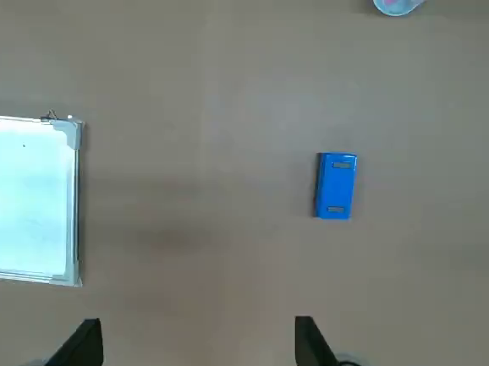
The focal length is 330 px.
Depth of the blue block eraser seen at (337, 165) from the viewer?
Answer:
52.3 centimetres
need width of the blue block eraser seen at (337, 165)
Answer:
5.7 centimetres
